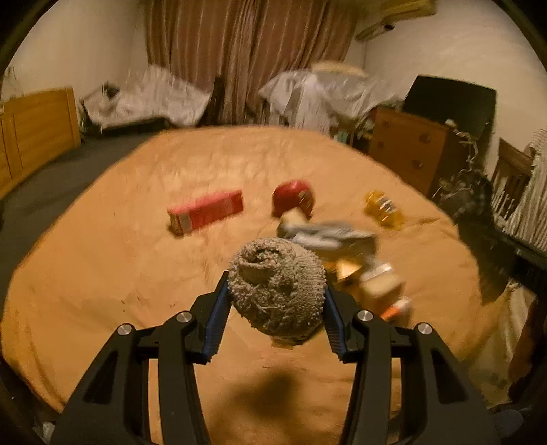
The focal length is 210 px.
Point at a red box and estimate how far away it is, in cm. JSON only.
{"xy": [205, 212], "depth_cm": 34.8}
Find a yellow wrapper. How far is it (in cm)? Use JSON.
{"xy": [385, 209], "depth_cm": 39.3}
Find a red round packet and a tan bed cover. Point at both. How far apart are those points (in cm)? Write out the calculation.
Red round packet: pixel (294, 199), depth ~ 36.1 cm
Tan bed cover: pixel (120, 240), depth ~ 30.5 cm
Gap in the image plane ~ 32.4 cm
Depth gap = 36.1 - 30.5 = 5.6 cm
Total distance = sqrt(gap in the image plane**2 + depth gap**2) = sqrt(32.4**2 + 5.6**2) = 32.9 cm
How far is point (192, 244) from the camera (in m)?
0.317
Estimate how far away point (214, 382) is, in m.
0.155
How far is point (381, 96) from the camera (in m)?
1.650
